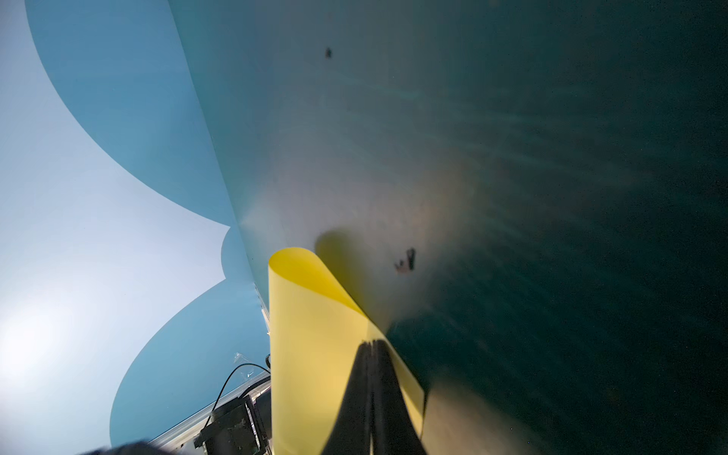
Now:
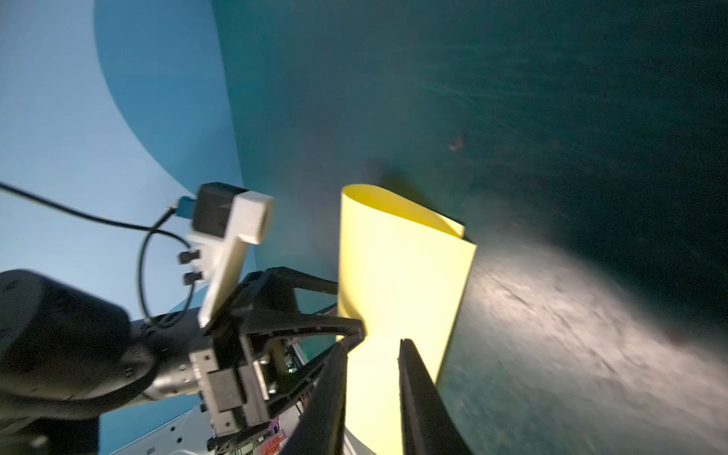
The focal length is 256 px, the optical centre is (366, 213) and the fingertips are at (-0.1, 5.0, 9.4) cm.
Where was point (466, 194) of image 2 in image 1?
[421, 345]
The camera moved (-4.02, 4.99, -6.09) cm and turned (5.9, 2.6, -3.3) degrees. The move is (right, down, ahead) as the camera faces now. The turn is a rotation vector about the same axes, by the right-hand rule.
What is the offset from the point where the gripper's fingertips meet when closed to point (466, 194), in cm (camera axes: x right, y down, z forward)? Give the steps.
In image 1: (421, 345)
Lens distortion: small
Corrected for the turn = (421, 345) rotated by (-5.9, -2.6, 3.3) degrees = (403, 382)
Shift in y = 382 − 194 = 188 px
Pixels from centre = 382 − 213 = 169 px
Depth = (focal length × move down − pixels from centre × move ahead) / shift = (256 × 4.99 − 169 × (-6.09)) / 188 = (1277.44 − (-1029.21)) / 188 = 2306.65 / 188 = 12.3 cm
Right of the camera = (x − centre x) × depth / focal length = (466 − 366) × 12.3 / 256 = 4.8 cm
Down from the camera = (y − centre y) × depth / focal length = (194 − 213) × 12.3 / 256 = -0.9 cm
Offset = (right, down, depth) − fingertips = (4.8, -0.9, 12.3) − (-0.1, 5.0, 9.4) = (4.9, -5.9, 2.9) cm
Between the fingers? no
